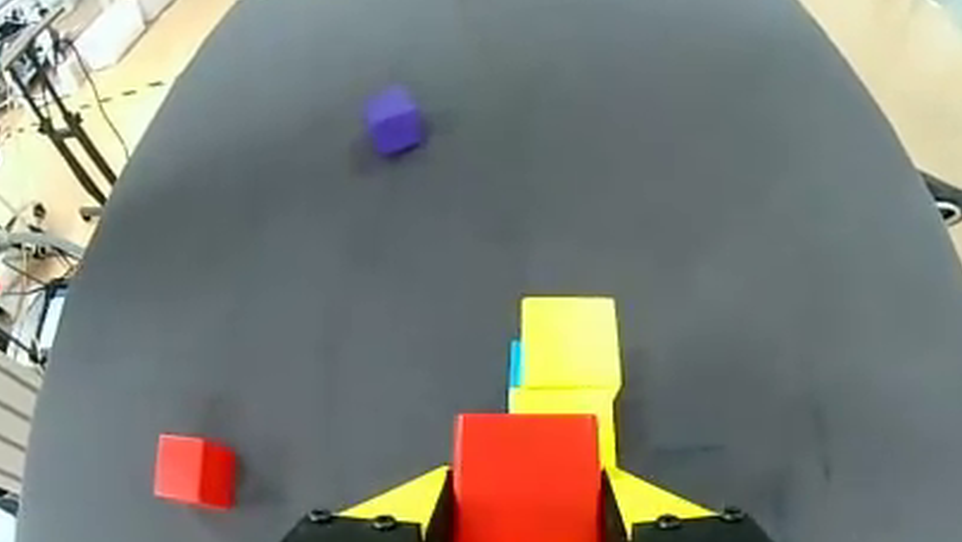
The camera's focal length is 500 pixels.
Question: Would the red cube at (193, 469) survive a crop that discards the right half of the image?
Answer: Yes.

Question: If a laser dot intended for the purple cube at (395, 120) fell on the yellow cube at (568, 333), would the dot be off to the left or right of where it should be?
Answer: Right.

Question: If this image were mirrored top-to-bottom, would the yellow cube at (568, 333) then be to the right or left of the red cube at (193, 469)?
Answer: Right.

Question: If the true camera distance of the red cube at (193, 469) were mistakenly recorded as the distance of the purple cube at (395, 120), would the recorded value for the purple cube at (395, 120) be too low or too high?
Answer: Too low.

